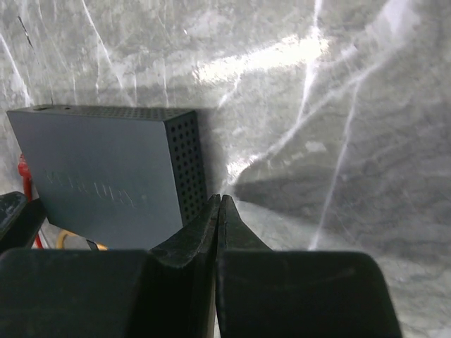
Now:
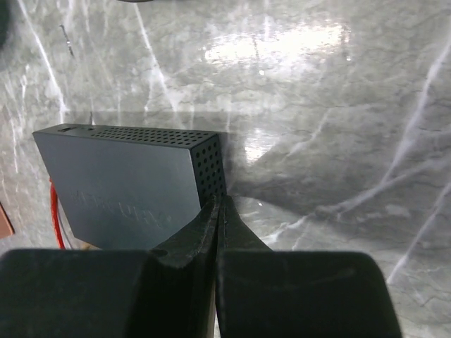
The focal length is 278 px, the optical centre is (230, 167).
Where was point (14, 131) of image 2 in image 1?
out of view
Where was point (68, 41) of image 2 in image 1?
[25, 31]
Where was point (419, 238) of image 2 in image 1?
[339, 172]
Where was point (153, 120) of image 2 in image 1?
[103, 97]
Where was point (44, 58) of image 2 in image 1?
[7, 51]
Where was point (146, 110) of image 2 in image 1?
[97, 87]
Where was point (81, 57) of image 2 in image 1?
[38, 45]
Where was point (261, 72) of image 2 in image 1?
[184, 31]
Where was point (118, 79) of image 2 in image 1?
[71, 61]
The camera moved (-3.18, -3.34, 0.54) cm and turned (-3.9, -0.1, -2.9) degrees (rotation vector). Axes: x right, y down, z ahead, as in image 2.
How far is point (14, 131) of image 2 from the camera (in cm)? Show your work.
In image 1: out of view, so can't triangulate
Depth by eye: about 28.8 cm
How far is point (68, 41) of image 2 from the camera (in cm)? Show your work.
In image 1: (25, 31)
Lens distortion: small
Corrected for the turn = (25, 31) rotated by (3.9, 0.1, 2.9) degrees = (26, -4)
Shift in y = -4 - 41 = -45 px
Pixels from centre = -4 - 167 = -171 px
Depth = (focal length * move down - pixels from centre * move ahead) / shift = (278 * (-3.34) - (-171) * 0.54) / (-45) = (-928.52 - (-92.34)) / (-45) = -836.18 / (-45) = 18.6 cm
